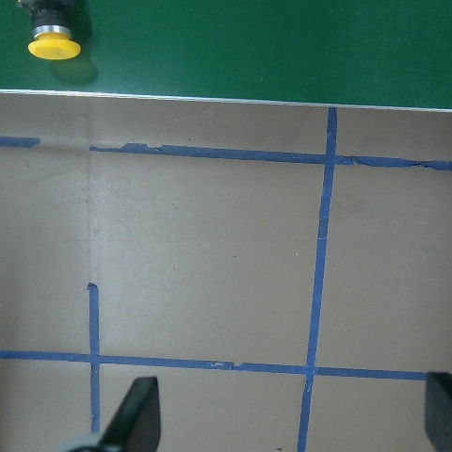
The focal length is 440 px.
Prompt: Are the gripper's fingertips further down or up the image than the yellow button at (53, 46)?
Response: down

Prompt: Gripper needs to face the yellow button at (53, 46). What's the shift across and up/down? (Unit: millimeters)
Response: left: 173 millimeters and up: 178 millimeters

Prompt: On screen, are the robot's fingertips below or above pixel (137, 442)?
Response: above

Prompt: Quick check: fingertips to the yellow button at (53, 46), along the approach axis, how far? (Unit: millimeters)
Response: 204 millimeters

